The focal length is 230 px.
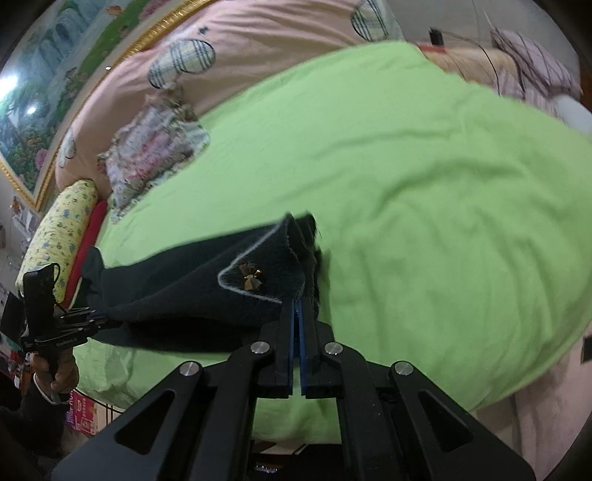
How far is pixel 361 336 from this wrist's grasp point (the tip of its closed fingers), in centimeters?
5.2

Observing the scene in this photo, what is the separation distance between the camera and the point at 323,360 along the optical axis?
75 millimetres

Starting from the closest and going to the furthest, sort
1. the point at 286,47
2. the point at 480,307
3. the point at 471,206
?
the point at 480,307, the point at 471,206, the point at 286,47

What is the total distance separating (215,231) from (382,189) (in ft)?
0.669

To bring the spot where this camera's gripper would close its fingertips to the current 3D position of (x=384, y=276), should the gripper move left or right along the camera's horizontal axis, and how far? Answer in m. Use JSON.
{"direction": "right", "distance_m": 0.063}

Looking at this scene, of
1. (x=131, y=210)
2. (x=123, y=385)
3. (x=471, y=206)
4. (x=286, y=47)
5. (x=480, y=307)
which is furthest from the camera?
(x=131, y=210)

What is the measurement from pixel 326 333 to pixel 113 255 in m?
0.615

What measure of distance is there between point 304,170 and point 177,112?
48.9 centimetres

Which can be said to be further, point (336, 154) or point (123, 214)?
point (123, 214)

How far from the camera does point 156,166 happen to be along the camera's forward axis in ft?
1.696

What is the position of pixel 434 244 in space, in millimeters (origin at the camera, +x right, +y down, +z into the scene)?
(103, 1, 146)

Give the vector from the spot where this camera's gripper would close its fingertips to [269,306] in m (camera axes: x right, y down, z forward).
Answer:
(-0.018, 0.006, 0.020)

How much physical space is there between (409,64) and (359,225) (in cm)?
45.8

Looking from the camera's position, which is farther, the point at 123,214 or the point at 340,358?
the point at 123,214

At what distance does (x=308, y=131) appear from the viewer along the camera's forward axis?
1.060 ft

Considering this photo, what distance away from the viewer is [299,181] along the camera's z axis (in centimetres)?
25.9

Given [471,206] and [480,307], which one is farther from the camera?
[471,206]

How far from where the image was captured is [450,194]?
0.512 feet

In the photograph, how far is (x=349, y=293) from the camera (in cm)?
15.9

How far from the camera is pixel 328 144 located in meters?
0.279

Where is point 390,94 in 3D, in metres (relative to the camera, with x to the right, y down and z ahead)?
(0.159, -0.251, 0.297)

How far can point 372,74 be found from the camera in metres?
0.359

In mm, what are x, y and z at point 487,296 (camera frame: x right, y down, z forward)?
(129, 35, 109)

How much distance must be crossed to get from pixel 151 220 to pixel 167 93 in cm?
37.2

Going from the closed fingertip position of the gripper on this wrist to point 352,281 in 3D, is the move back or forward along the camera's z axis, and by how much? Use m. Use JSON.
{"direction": "forward", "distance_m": 0.034}

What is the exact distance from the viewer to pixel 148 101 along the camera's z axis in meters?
0.453

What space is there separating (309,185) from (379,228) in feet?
0.335
